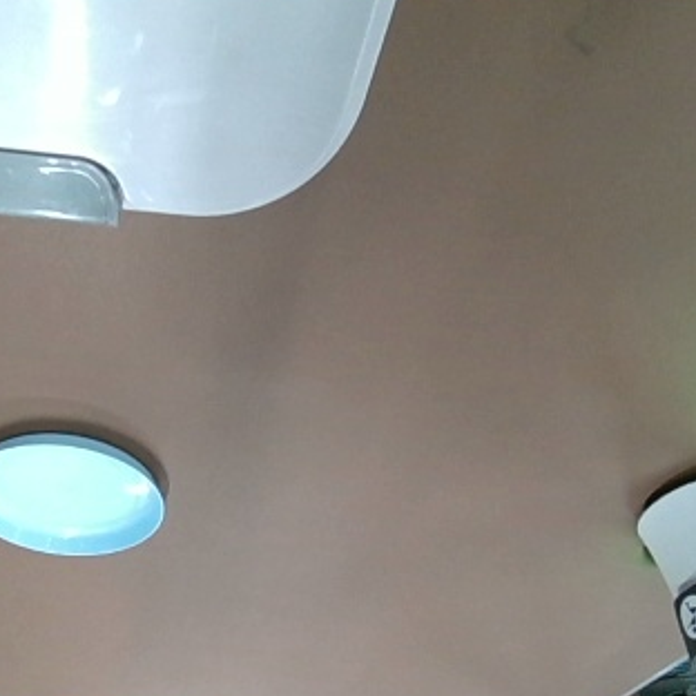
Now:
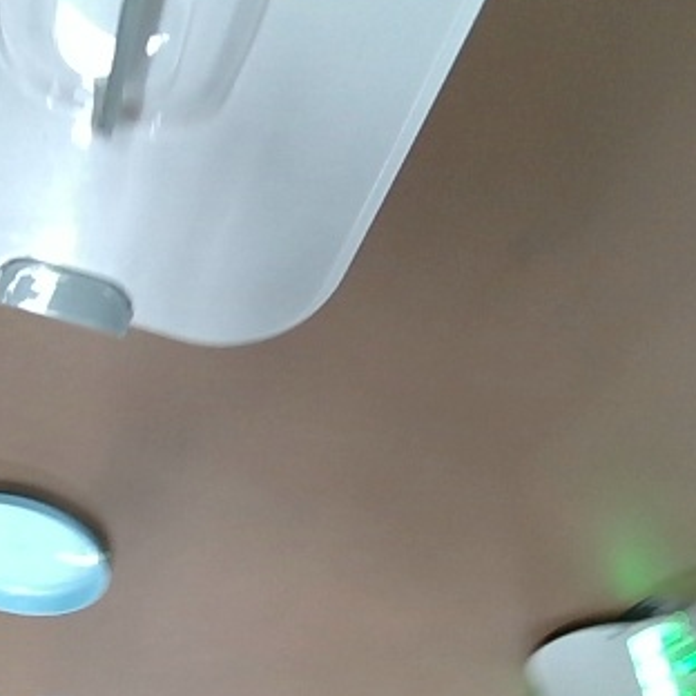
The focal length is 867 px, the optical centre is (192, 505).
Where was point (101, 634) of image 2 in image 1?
[171, 563]
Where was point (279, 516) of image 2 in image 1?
[338, 409]
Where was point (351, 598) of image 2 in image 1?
[429, 486]
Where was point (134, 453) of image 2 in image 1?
[169, 367]
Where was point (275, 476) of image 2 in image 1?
[326, 365]
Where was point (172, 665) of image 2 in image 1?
[250, 584]
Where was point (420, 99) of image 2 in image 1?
out of view
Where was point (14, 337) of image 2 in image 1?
[14, 260]
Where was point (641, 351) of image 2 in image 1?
out of view
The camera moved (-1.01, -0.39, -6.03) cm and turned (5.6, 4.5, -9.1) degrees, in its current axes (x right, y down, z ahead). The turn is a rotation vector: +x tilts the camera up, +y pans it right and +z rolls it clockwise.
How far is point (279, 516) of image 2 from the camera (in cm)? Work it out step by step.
Same point in image 1: (338, 409)
Lens distortion: small
With the camera's turn undone = (338, 409) rotated by (-5.6, -4.5, 9.1) degrees = (275, 513)
Disparity in x = 275 − 279 = -4 px, too small to triangulate
Estimated depth ≈ 78.3 cm
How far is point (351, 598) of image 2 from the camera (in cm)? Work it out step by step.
Same point in image 1: (429, 486)
Lens distortion: small
With the camera's turn undone = (429, 486) rotated by (-5.6, -4.5, 9.1) degrees = (352, 602)
Disparity in y = 602 − 598 = 4 px, too small to triangulate
Estimated depth ≈ 87.5 cm
